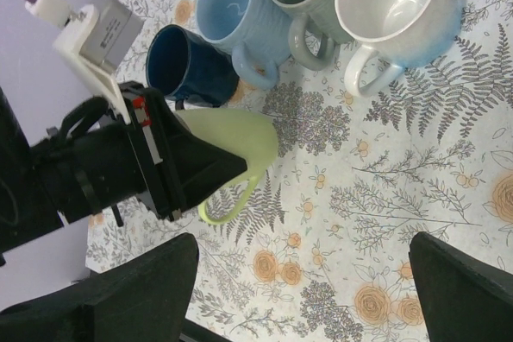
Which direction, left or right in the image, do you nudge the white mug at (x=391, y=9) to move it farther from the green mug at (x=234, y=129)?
Right.
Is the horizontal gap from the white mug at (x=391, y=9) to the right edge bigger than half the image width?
No.
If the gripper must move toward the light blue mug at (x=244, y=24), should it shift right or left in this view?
Left.
